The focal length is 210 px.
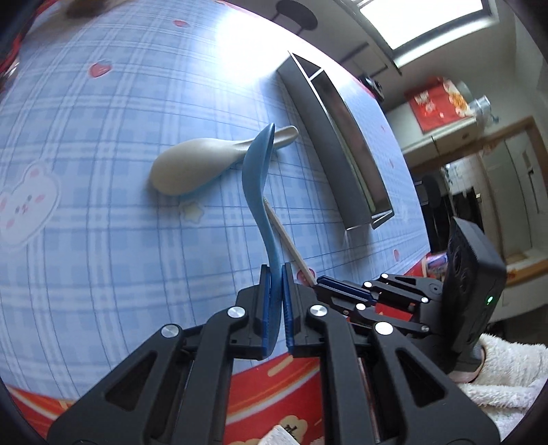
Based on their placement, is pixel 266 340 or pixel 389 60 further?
pixel 389 60

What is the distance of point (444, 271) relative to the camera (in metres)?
0.45

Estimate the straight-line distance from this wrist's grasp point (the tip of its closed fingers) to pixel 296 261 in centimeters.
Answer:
6.4

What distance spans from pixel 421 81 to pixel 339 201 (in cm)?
217.0

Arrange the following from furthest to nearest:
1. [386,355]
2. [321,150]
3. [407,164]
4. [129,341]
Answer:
[407,164] > [321,150] > [129,341] > [386,355]

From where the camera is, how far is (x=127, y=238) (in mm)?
111

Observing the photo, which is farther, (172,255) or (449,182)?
(449,182)

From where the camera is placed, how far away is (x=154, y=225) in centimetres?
12.5

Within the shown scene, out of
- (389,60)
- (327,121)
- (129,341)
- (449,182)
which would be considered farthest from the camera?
(449,182)

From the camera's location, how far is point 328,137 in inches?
9.57

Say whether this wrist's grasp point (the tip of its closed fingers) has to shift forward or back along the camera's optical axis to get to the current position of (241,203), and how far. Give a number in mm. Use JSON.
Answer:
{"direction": "forward", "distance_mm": 43}

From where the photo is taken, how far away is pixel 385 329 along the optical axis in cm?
6.4

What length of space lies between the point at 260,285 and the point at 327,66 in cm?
58.6

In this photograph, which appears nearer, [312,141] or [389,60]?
[312,141]

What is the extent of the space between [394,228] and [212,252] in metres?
0.36

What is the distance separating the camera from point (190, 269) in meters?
0.13

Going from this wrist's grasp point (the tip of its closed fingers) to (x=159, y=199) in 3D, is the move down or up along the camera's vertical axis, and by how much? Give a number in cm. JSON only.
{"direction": "up", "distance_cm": 4.9}

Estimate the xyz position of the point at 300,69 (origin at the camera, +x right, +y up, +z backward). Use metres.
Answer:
(0.037, 0.212, -0.240)

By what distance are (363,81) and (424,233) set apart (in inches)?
45.72

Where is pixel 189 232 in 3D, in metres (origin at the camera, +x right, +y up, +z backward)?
(-0.059, -0.009, -0.140)

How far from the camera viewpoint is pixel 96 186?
103mm

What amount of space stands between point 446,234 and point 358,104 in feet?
11.56

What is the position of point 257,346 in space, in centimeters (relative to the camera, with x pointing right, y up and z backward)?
(-0.6, -4.5, -6.4)

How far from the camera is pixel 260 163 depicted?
10.7cm

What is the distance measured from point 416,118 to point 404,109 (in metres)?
0.17

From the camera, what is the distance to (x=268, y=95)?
0.24 meters

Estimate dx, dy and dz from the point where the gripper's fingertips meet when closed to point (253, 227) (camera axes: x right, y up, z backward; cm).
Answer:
(-1.6, 2.8, -4.4)
